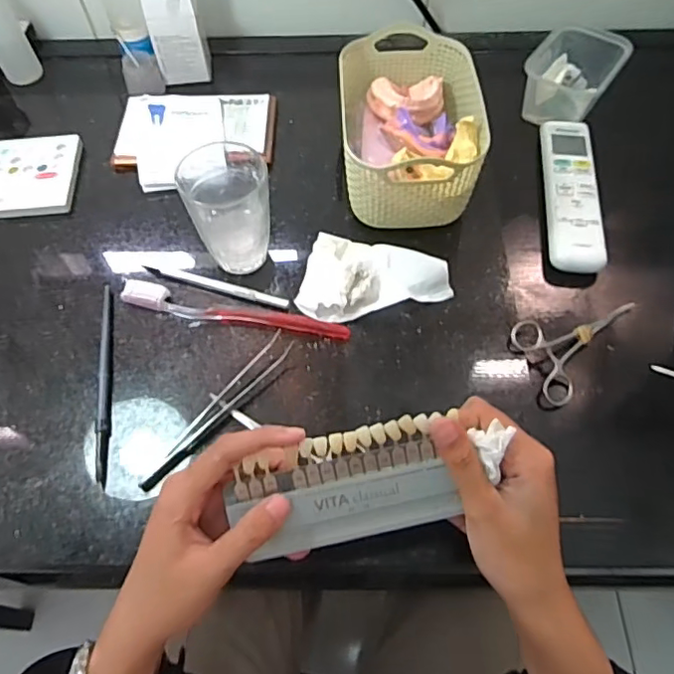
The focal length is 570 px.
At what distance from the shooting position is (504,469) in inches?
12.94

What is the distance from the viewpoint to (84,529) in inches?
14.87

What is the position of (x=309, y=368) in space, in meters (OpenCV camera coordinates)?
(-0.021, 0.024, 0.436)

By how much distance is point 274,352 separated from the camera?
1.443ft

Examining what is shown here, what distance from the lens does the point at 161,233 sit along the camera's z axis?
50.7 centimetres

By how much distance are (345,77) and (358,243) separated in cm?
15.9

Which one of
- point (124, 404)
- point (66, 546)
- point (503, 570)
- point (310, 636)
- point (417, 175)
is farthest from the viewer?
point (310, 636)

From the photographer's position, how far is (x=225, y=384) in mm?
427

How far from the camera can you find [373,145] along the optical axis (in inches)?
19.61

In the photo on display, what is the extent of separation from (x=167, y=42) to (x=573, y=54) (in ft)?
1.41

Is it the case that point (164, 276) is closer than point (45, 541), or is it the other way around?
point (45, 541)

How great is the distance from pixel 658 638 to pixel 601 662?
1.12m

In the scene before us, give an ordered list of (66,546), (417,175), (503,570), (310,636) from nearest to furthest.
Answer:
(503,570) → (66,546) → (417,175) → (310,636)

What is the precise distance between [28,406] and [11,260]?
0.14 m

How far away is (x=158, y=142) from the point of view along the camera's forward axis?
533 millimetres

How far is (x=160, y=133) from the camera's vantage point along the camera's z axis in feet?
1.77

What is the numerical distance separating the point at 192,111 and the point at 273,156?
92mm

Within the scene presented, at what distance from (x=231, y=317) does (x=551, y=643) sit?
31.2 cm

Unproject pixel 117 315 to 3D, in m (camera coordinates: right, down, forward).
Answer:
(-0.179, -0.017, 0.463)

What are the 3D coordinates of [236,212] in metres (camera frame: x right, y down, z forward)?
(-0.078, -0.096, 0.435)

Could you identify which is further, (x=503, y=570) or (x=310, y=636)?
(x=310, y=636)

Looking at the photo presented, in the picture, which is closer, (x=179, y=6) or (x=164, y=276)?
(x=164, y=276)

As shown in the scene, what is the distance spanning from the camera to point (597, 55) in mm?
592
